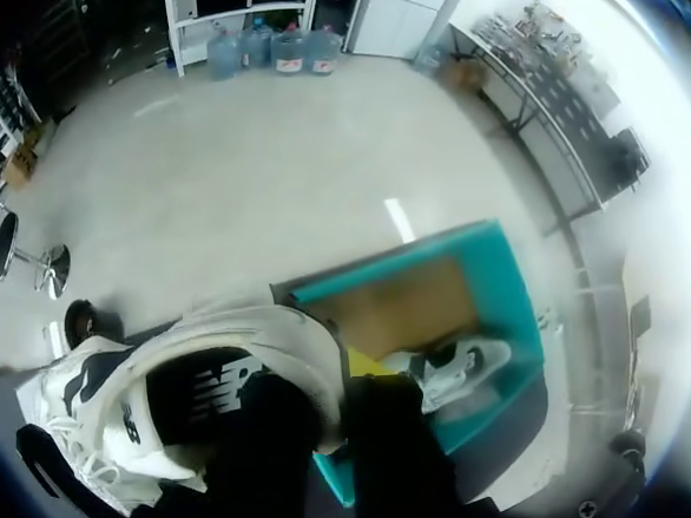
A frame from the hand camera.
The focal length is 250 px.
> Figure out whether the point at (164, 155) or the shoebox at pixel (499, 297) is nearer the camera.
Of the shoebox at pixel (499, 297) and the point at (164, 155), the camera is closer to the shoebox at pixel (499, 297).
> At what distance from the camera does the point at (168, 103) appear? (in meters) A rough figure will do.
In this image, the depth of the point at (168, 103) is roughly 1.3 m.
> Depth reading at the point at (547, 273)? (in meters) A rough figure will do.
Along the camera's viewing axis, the point at (547, 273) is 1.7 m out.
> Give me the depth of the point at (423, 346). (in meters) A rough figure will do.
The point at (423, 346) appears at a camera distance of 0.4 m.
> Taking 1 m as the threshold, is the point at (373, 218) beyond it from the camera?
yes
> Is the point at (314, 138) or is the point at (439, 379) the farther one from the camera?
Of the pair the point at (314, 138) and the point at (439, 379), the one farther out is the point at (314, 138).
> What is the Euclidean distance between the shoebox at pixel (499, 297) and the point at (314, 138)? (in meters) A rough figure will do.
The 3D distance between the shoebox at pixel (499, 297) and the point at (314, 138) comes to 1.4 m.
